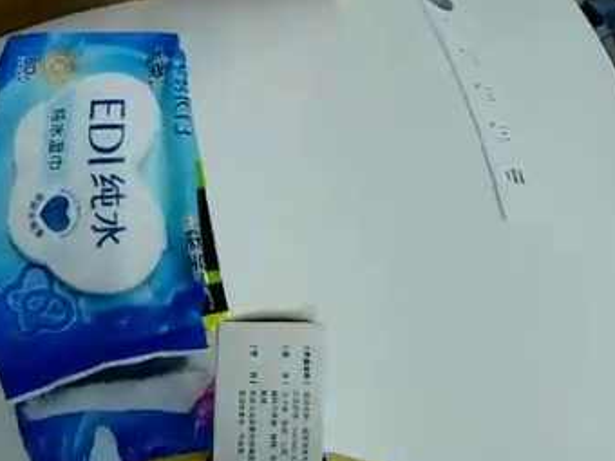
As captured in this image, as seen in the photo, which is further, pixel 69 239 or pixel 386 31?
pixel 386 31

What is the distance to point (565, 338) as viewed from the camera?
28.5 centimetres

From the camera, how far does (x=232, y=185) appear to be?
0.693 feet

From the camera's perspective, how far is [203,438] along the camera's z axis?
129 millimetres

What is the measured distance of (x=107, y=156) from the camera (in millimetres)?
154

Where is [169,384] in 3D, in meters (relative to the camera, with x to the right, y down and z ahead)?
(-0.054, 0.060, 0.135)

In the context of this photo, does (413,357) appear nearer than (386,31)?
Yes

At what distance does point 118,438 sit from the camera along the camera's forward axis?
11.3 centimetres

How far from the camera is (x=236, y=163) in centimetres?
21.5

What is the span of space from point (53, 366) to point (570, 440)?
418mm

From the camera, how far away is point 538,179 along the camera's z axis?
0.318 meters

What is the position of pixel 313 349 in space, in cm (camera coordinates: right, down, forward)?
(0.2, 2.9, 9.1)

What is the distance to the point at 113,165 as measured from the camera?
15.4 cm

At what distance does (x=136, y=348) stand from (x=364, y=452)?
0.146 meters

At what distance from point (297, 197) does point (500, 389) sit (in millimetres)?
204

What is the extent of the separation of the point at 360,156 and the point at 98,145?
159 millimetres

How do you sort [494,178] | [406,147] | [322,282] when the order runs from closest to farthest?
[322,282], [406,147], [494,178]

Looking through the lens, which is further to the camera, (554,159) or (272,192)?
(554,159)

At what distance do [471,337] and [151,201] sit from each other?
22.0 cm

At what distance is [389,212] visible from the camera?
0.797 ft

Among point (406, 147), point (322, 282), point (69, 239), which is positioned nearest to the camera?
point (69, 239)

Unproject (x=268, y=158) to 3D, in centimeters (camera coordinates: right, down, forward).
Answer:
(-2.2, -4.3, 22.3)

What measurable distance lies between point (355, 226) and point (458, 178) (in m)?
0.104
